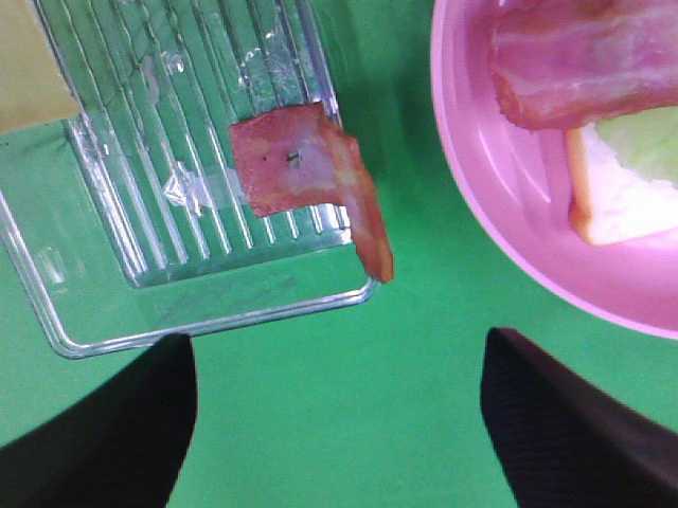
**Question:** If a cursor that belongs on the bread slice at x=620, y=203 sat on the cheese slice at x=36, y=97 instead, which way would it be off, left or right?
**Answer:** Left

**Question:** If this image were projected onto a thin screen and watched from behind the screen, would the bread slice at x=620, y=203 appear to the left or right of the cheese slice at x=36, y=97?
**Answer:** Left

